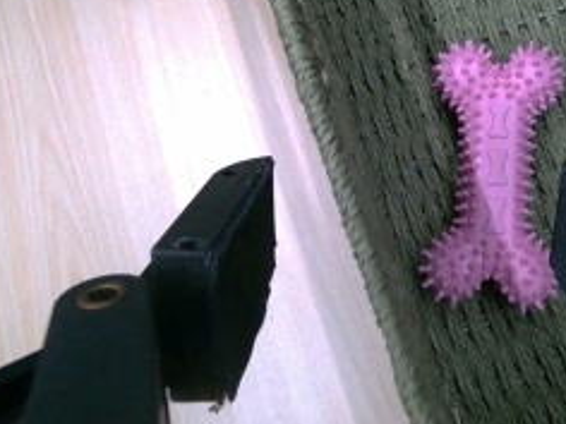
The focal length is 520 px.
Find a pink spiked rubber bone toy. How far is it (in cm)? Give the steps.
Pixel: (497, 178)
Opposite edges: (489, 282), (498, 64)
Apparent size = √((498 − 489)² + (282 − 64)²) = 218 px
Actual size ≈ 9.4 cm
Distance = focal length × actual size / apparent size = 520 × 9.4 / 218 = 22.4 cm
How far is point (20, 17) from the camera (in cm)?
31.8
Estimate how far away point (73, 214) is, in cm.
28.7
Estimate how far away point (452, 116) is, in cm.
25.9
